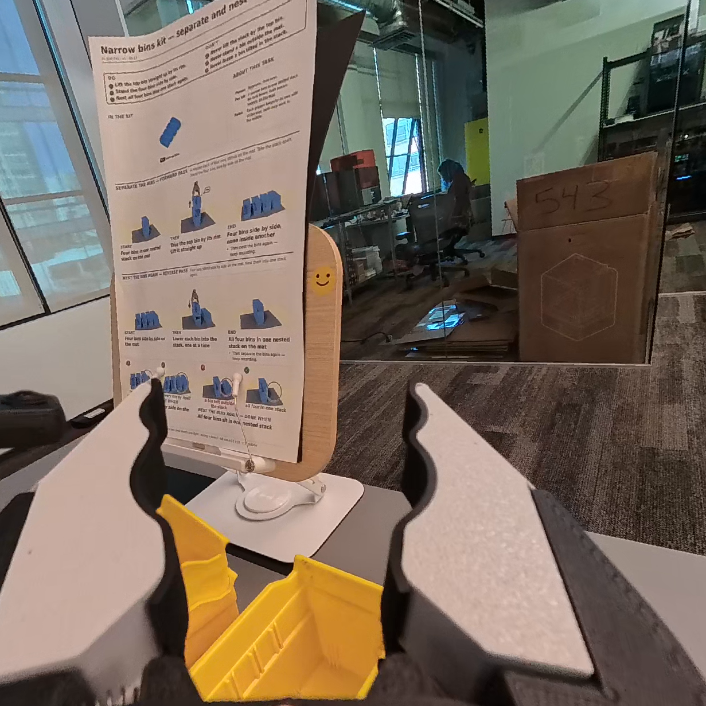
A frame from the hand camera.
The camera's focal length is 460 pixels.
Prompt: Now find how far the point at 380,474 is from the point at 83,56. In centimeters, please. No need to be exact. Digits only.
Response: 338

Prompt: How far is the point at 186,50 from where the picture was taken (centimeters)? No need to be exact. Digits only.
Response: 50

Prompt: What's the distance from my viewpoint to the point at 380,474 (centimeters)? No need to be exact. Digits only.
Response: 189

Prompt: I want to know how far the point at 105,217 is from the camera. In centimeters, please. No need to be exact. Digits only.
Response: 334

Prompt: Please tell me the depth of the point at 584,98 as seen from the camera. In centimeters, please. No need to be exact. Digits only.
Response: 573

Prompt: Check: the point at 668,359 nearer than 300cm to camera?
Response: yes

